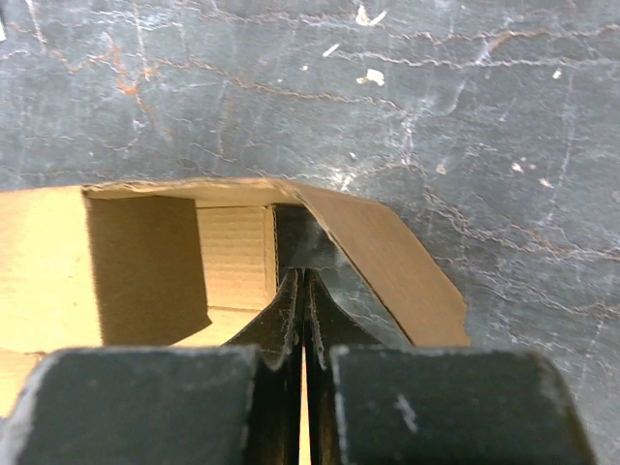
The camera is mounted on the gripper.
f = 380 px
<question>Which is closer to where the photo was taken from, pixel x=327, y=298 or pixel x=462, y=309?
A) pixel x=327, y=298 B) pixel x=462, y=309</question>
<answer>A</answer>
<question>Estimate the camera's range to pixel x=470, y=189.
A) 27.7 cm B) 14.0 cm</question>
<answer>B</answer>
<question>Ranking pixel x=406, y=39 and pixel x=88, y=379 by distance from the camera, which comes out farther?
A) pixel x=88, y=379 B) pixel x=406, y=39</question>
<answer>B</answer>
